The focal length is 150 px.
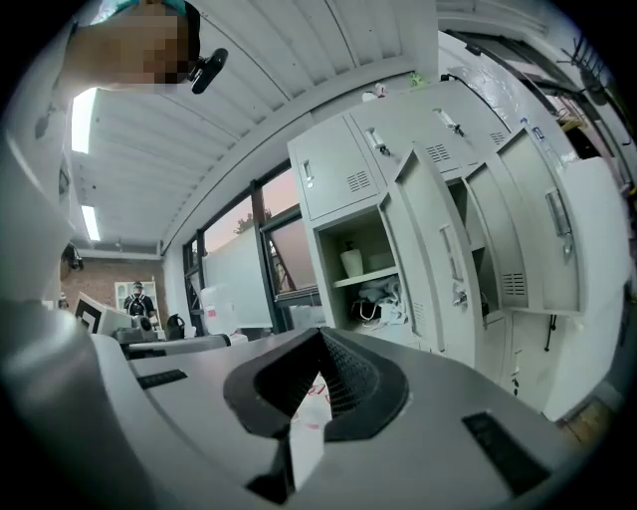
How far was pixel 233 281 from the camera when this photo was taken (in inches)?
73.38

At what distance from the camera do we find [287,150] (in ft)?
4.710

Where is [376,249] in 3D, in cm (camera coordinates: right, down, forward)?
(32.0, -3.1, 81.5)

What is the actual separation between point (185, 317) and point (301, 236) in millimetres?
3136

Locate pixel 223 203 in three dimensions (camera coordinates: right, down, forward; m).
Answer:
(-1.448, -0.775, 1.994)

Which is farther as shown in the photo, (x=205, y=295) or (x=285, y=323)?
(x=285, y=323)

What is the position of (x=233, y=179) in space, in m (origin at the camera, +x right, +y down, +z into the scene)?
(-1.076, -0.941, 1.628)

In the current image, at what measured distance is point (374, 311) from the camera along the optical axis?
58.2 centimetres

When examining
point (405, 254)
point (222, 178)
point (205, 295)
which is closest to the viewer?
point (405, 254)

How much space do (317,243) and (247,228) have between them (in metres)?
1.590

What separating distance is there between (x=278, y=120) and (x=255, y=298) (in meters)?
1.941

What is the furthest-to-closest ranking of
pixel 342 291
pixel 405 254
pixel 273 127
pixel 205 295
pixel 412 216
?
pixel 273 127 → pixel 205 295 → pixel 342 291 → pixel 405 254 → pixel 412 216

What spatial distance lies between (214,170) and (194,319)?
295.4cm

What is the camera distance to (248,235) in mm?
1745

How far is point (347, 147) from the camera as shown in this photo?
0.496 metres

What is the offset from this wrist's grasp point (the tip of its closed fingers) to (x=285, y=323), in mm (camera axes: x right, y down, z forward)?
(-358, 672, 1400)

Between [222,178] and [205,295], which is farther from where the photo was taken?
[222,178]

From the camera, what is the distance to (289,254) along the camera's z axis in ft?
5.038

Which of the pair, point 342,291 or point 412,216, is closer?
point 412,216

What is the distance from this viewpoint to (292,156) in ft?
2.006

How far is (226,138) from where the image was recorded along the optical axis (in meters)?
1.296

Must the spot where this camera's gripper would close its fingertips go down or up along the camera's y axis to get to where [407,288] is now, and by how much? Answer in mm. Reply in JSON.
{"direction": "down", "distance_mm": 43}

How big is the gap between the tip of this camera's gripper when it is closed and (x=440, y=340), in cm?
32.8

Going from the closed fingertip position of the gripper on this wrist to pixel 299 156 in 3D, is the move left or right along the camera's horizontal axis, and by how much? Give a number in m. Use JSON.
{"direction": "left", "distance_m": 0.083}

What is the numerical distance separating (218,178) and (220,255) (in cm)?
110.0

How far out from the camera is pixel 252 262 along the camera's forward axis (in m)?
1.682

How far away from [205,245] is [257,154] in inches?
77.66
